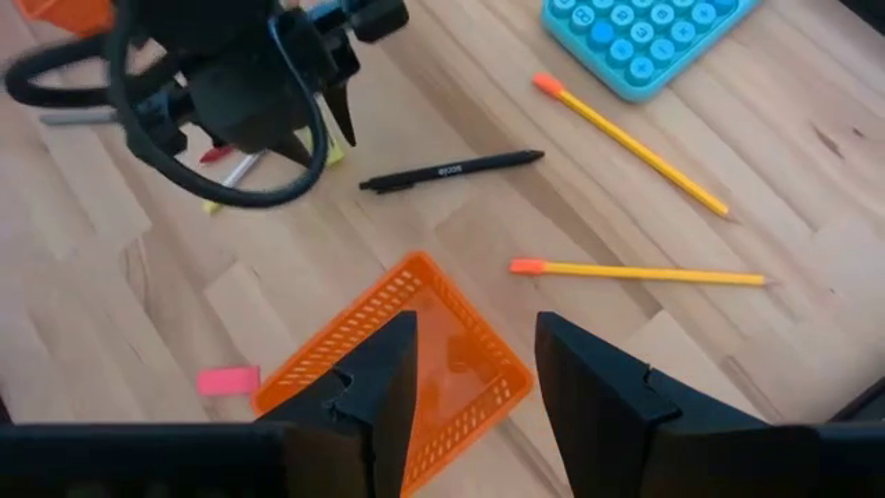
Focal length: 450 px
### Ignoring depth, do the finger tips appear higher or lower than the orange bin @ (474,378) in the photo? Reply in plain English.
The finger tips are higher in the photo.

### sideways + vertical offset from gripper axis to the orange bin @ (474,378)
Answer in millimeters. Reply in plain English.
The alignment correction needed for the orange bin @ (474,378) in the gripper frame is 16 millimeters right and 144 millimeters down.

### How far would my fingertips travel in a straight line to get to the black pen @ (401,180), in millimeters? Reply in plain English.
The gap between the jaw tips and the black pen @ (401,180) is about 258 millimeters.

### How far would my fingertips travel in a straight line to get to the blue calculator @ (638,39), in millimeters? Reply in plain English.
The gap between the jaw tips and the blue calculator @ (638,39) is about 303 millimeters.

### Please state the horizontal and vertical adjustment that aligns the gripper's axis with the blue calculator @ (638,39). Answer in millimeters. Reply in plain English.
To center the blue calculator @ (638,39) on the tool axis, the gripper moves 133 millimeters right and 87 millimeters up.

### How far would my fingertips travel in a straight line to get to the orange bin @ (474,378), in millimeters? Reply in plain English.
The gap between the jaw tips and the orange bin @ (474,378) is about 229 millimeters.

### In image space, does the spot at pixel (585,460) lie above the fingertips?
No.

